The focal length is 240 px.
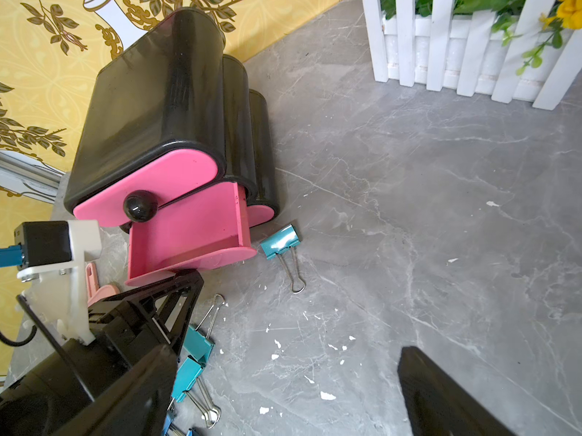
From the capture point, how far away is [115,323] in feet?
0.598

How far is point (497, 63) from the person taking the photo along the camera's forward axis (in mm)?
261

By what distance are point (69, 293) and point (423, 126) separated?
0.394 meters

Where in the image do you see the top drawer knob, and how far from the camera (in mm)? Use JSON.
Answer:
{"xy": [140, 204], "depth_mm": 238}

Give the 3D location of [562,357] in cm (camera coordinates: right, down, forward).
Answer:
(22.1, 10.6, 20.8)

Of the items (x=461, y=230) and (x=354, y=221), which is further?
(x=354, y=221)

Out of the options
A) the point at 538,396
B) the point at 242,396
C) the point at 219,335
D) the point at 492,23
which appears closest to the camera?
the point at 538,396

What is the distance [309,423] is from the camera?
0.262m

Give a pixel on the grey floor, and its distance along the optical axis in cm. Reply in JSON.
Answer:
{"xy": [454, 226], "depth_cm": 26.7}

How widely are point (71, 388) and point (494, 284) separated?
358 mm

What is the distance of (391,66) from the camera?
1.112 ft

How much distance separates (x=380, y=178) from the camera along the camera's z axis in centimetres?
31.7

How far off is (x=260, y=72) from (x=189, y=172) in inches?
13.45

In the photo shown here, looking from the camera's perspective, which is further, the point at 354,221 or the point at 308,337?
the point at 354,221

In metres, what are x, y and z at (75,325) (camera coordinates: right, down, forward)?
(-0.163, 0.076, 0.179)

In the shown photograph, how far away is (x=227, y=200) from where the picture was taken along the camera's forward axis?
0.294 meters

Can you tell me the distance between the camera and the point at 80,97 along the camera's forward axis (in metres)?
0.550

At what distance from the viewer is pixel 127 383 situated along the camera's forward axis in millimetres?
70

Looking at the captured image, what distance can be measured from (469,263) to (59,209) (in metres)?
0.914
